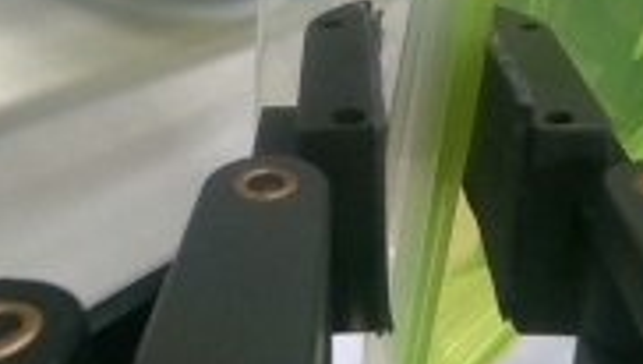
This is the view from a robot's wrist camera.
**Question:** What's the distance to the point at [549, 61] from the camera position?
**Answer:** 9.3 centimeters.

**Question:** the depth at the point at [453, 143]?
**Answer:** 9.9 centimeters.

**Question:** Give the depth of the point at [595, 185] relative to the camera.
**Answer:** 7.9 centimeters.

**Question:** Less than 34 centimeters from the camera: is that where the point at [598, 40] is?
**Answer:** Yes.

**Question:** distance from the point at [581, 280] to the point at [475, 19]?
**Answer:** 3.3 centimeters.

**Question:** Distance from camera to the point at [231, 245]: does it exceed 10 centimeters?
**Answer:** No.

